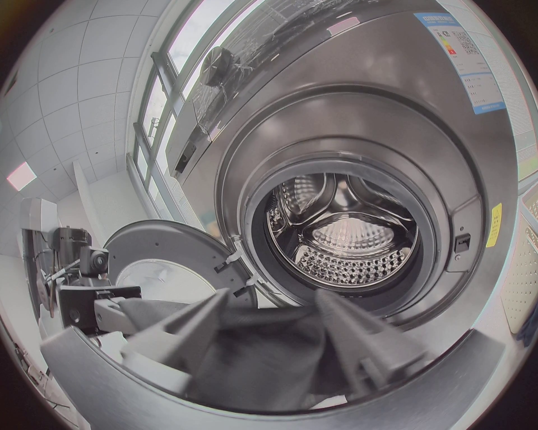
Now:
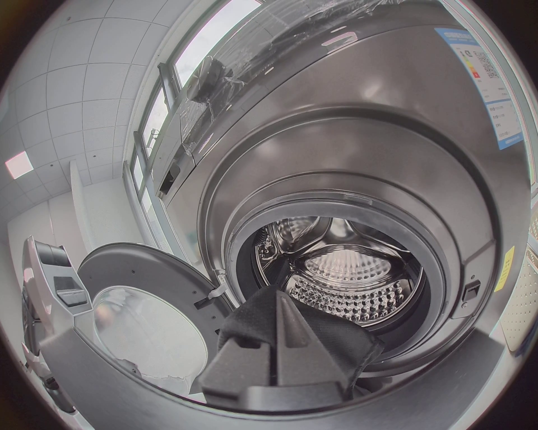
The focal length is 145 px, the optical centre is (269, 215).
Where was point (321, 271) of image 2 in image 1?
[328, 241]
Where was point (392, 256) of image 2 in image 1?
[395, 224]
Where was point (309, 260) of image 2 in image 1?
[316, 230]
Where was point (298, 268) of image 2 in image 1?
[306, 238]
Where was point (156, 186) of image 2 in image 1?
[171, 166]
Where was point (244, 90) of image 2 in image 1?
[253, 74]
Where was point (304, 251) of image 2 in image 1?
[311, 222]
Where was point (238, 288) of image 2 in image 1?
[253, 251]
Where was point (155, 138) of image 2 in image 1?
[156, 127]
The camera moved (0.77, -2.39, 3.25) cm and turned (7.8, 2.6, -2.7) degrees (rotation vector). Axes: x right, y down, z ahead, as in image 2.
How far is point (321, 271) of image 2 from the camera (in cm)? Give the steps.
Same point in image 1: (328, 241)
Lens distortion: small
Without the rotation = (328, 241) rotated by (-7.8, -2.6, 2.7) degrees = (321, 264)
Parallax in y = 264 - 271 = -7 px, too small to triangulate
Depth by eye: about 48.5 cm
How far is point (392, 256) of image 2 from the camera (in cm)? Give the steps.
Same point in image 1: (395, 224)
Lens distortion: too large to triangulate
Depth by eye: about 34.7 cm
